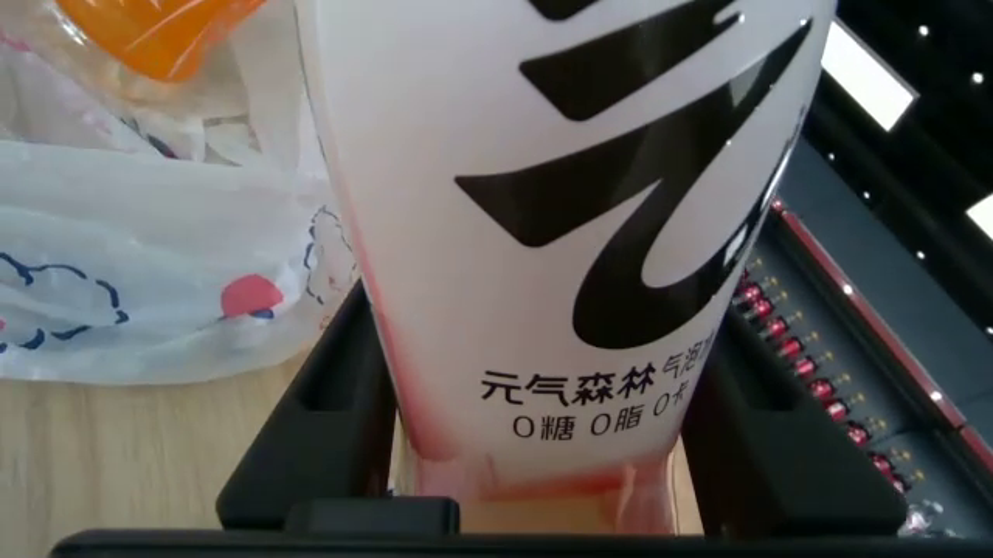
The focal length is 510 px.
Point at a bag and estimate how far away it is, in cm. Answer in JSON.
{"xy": [177, 264], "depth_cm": 17.3}
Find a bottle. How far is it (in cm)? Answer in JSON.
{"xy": [778, 326], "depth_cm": 172.0}
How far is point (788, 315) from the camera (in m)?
1.74
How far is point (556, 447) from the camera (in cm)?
7.9
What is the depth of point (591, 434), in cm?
7.8
